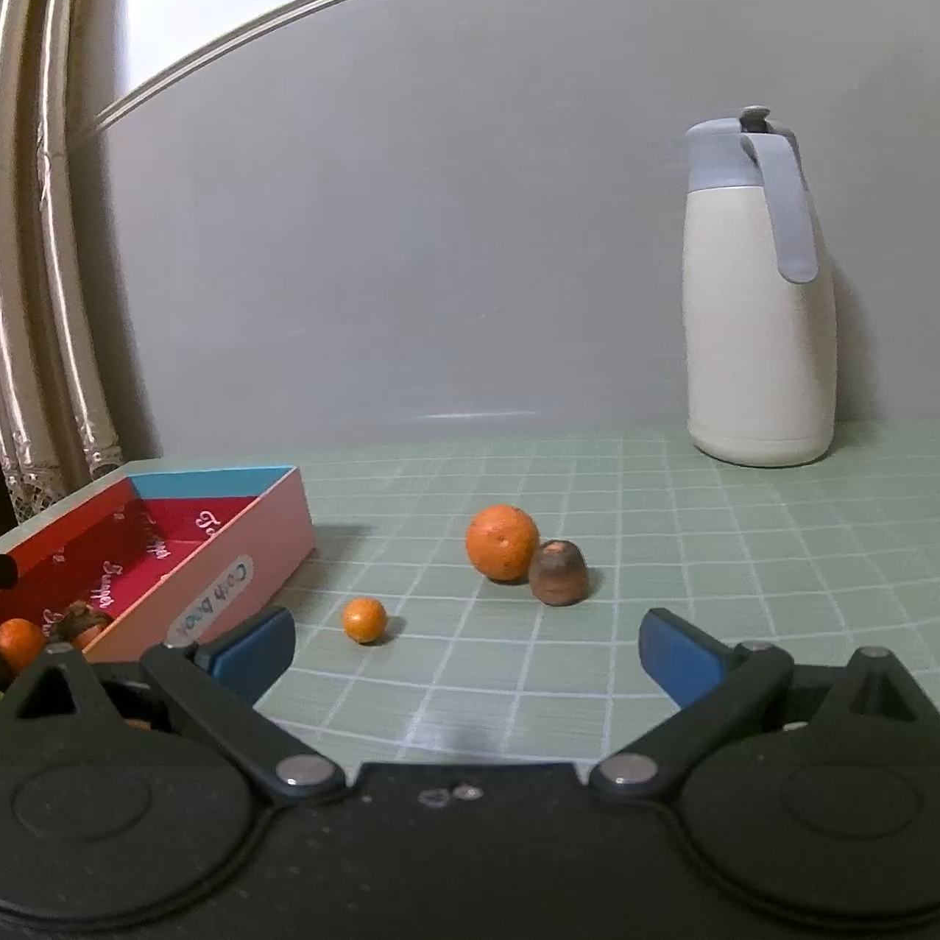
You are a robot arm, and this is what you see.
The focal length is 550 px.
> Compare the dark brown fruit at (557, 575) and the white thermos jug. Which is longer in real life?
the white thermos jug
> If the white thermos jug at (758, 287) marks the destination, how far should the dark brown fruit at (557, 575) travel left/right, up/down and forward/back as the camera sees it? A rough figure will do.
right 160 millimetres, up 183 millimetres, forward 68 millimetres
